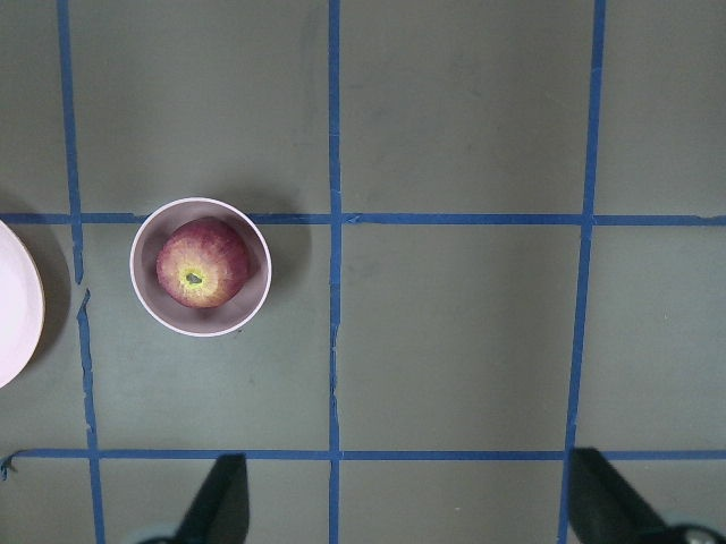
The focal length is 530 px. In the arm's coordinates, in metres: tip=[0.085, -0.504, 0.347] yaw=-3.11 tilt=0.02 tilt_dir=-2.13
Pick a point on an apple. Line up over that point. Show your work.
Apple: pixel (202, 261)
Spot straight below the gripper: (377, 300)
Gap right in the image ≈ -0.149 m
Gap up in the image ≈ 0.047 m
Image right, in the arm's axes = (cos(yaw), sin(yaw)) = (cos(-3.11), sin(-3.11)) = (-1.000, -0.032)
Image up, in the arm's axes = (-sin(yaw), cos(yaw)) = (0.032, -1.000)
Move = gap right * image right + gap up * image up = -0.149 * (-1.000, -0.032) + 0.047 * (0.032, -1.000) = (0.151, -0.042) m
New position = tip + move = (0.085, -0.504) + (0.151, -0.042) = (0.236, -0.546) m
Length of the move = sqrt(0.151^2 + (-0.042)^2) = 0.157 m
Lined up before moving (within 0.02 m)? 0.157 >= 0.02, so no
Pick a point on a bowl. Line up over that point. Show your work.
Bowl: pixel (195, 322)
Spot straight below the gripper: (377, 300)
Gap right in the image ≈ -0.165 m
Gap up in the image ≈ -0.010 m
Image right, in the arm's axes = (cos(yaw), sin(yaw)) = (cos(-3.11), sin(-3.11)) = (-1.000, -0.032)
Image up, in the arm's axes = (-sin(yaw), cos(yaw)) = (0.032, -1.000)
Move = gap right * image right + gap up * image up = -0.165 * (-1.000, -0.032) + (-0.010) * (0.032, -1.000) = (0.165, 0.015) m
New position = tip + move = (0.085, -0.504) + (0.165, 0.015) = (0.250, -0.489) m
Length of the move = sqrt(0.165^2 + 0.015^2) = 0.166 m
Lined up before moving (within 0.02 m)? 0.166 >= 0.02, so no
